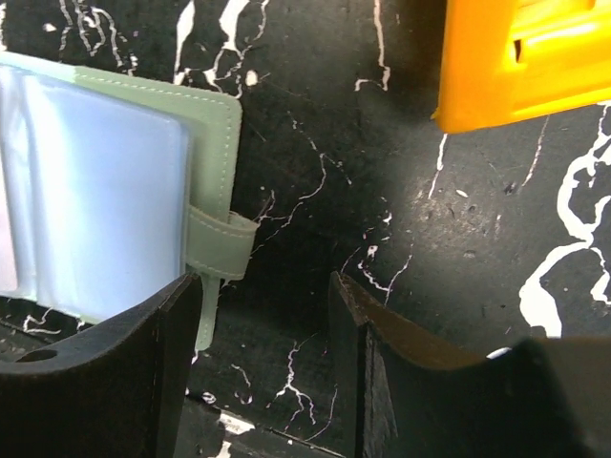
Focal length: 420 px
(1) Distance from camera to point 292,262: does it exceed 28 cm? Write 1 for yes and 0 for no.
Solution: 0
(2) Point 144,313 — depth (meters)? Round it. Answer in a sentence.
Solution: The distance between the lens and point 144,313 is 0.10 m.
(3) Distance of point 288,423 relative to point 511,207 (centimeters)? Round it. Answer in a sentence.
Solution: Point 511,207 and point 288,423 sit about 13 cm from each other.
